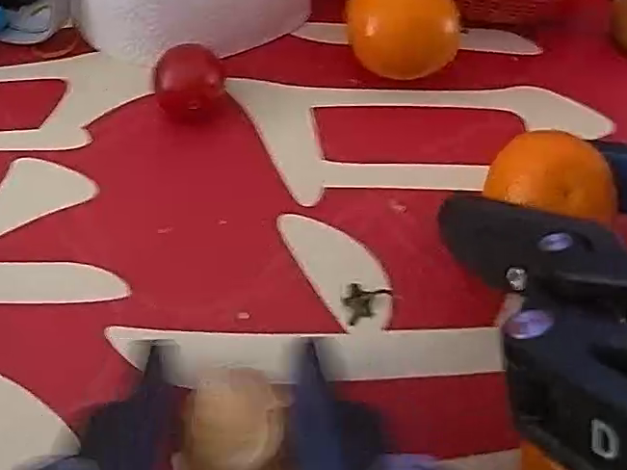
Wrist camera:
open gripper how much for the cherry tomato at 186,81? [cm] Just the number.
2.0
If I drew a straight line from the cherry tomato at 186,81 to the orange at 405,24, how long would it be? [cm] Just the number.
6.7
